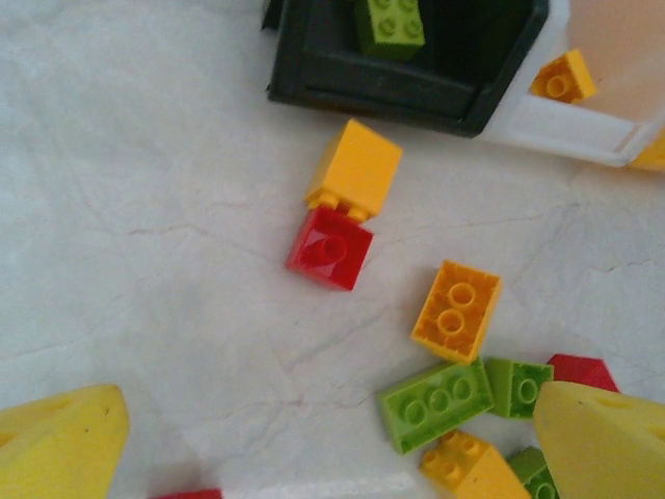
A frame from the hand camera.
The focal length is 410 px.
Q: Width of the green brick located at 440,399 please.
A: 0.034 metres
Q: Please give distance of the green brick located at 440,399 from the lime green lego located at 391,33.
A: 0.202 metres
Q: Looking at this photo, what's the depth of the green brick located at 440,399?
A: 0.221 metres
